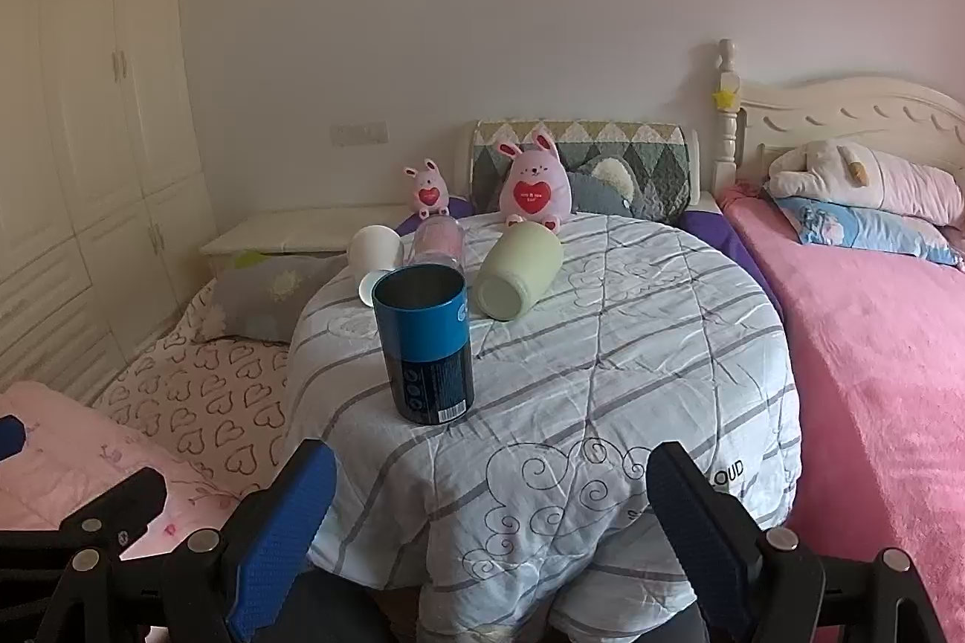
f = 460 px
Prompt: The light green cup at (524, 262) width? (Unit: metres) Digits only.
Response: 0.069

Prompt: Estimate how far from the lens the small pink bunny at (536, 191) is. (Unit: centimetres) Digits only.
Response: 66.8

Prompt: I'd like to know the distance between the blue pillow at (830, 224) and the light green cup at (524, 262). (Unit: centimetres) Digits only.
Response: 102.2

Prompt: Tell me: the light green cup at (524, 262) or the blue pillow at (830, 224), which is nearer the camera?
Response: light green cup

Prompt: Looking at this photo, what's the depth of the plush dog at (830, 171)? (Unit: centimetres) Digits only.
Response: 98.7

